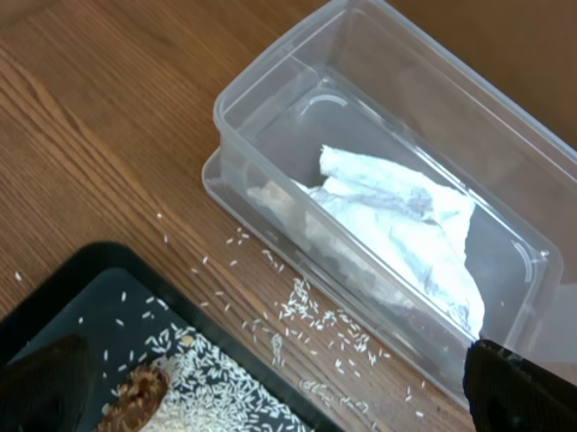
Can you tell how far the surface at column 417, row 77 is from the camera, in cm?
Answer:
35cm
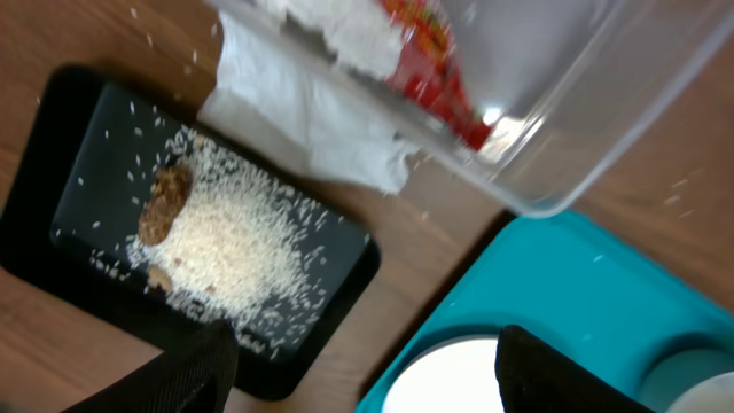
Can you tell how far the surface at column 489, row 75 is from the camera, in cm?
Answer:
29cm
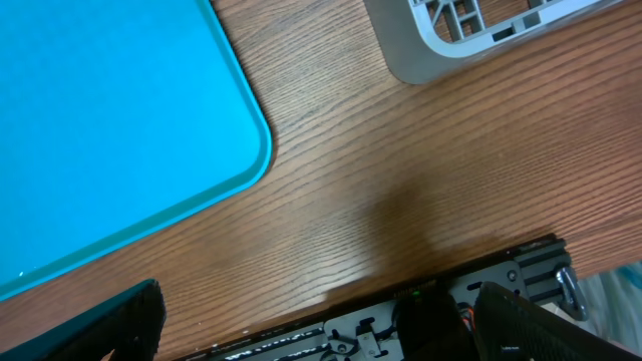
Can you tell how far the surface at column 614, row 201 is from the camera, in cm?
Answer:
31cm
